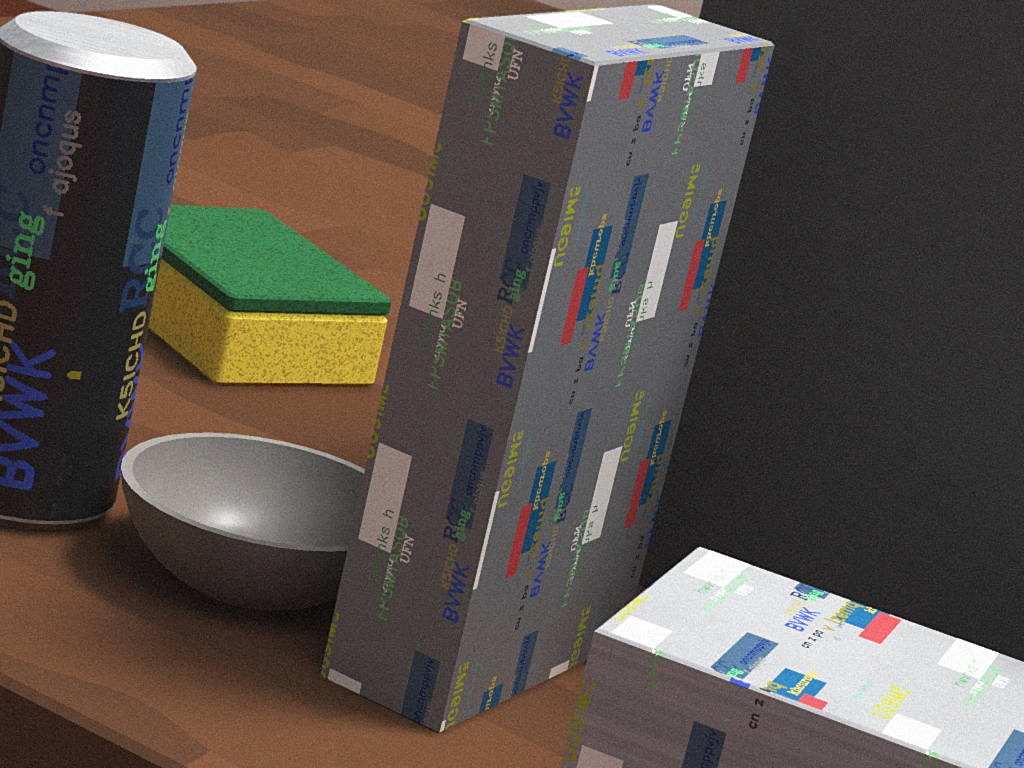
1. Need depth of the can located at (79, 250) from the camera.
about 0.713 metres
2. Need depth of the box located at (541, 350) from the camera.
about 0.651 metres
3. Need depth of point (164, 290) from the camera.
about 0.914 metres
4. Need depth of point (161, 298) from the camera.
about 0.916 metres
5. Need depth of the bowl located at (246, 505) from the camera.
about 0.764 metres
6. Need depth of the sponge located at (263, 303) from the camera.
about 0.883 metres
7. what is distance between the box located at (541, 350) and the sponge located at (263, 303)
about 0.249 metres
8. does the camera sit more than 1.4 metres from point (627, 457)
no
